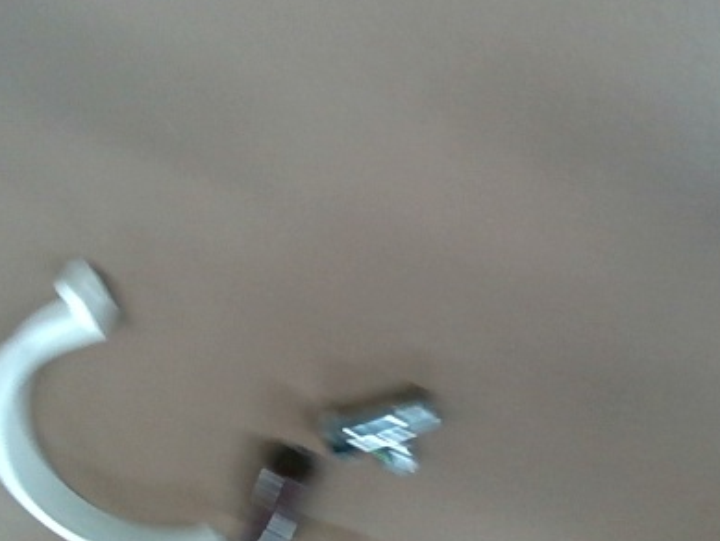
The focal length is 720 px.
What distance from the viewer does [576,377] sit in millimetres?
364

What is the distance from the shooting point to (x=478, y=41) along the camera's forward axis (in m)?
0.30

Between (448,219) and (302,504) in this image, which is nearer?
(448,219)

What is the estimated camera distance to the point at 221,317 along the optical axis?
1.210ft

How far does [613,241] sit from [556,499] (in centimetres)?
15.9

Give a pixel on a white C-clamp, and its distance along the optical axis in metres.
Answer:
(17,425), 0.401 metres

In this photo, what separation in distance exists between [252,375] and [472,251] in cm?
13.3

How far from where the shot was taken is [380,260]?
34.8 cm

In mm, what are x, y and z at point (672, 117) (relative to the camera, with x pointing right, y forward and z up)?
(138, 309, 67)

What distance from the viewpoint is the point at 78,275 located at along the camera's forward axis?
0.36 meters

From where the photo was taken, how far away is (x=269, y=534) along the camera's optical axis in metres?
0.39

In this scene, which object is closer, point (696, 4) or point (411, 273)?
point (696, 4)

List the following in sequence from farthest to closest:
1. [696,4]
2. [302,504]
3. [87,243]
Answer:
[302,504] → [87,243] → [696,4]

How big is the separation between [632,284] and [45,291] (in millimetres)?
291

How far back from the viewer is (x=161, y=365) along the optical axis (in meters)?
0.38

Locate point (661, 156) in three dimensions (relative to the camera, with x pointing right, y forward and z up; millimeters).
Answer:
(136, 316, 51)

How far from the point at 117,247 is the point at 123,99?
71 mm

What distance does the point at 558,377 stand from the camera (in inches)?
14.36
